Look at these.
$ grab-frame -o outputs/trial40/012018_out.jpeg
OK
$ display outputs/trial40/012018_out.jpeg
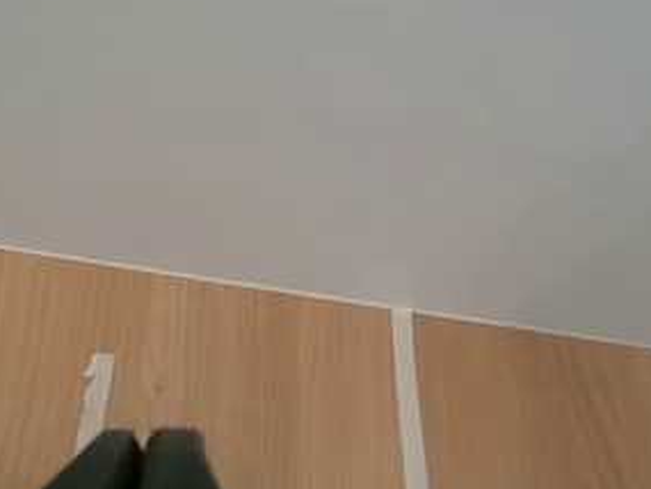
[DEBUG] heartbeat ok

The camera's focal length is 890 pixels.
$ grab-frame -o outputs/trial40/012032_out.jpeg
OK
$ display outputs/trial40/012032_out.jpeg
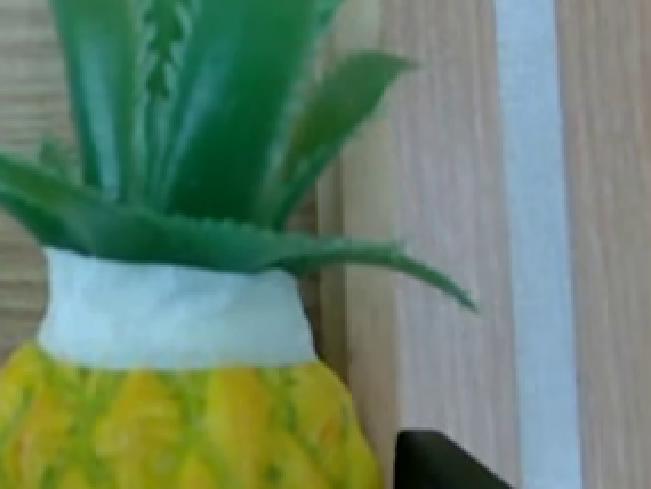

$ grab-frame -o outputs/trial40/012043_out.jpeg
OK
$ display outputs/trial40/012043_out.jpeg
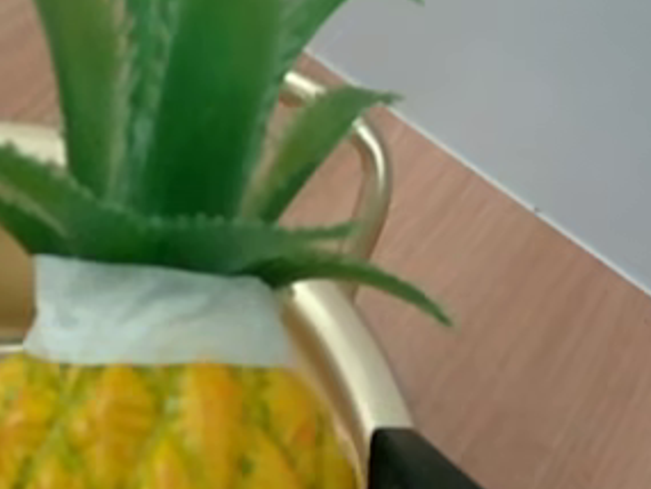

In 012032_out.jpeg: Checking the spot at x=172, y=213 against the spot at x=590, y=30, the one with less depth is the spot at x=172, y=213.
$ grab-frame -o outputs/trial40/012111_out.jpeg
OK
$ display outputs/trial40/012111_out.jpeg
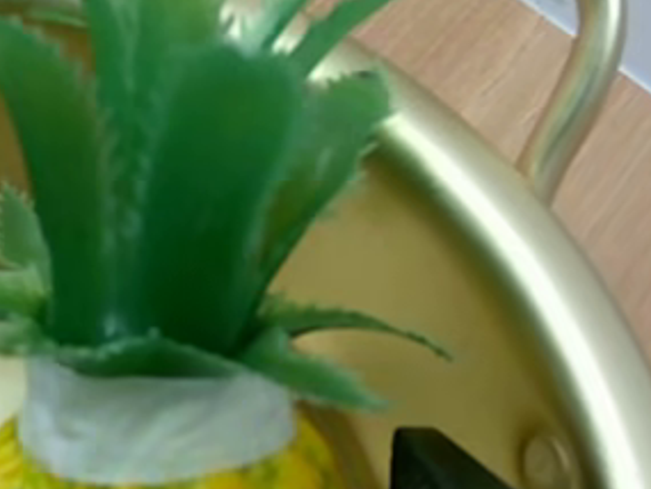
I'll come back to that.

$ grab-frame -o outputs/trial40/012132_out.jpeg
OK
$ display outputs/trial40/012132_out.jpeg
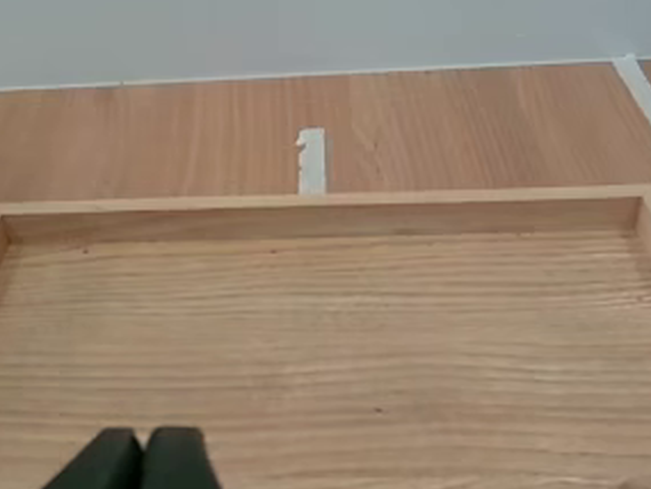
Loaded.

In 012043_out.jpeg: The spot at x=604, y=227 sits 30.4cm from the camera.
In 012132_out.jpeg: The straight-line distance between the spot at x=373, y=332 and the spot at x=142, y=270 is 9.3cm.
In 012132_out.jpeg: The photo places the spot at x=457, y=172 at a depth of 39.8cm.
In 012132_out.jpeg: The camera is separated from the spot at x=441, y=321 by 30.7cm.
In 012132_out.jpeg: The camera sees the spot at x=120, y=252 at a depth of 34.3cm.
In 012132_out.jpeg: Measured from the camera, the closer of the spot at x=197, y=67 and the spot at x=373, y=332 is the spot at x=373, y=332.
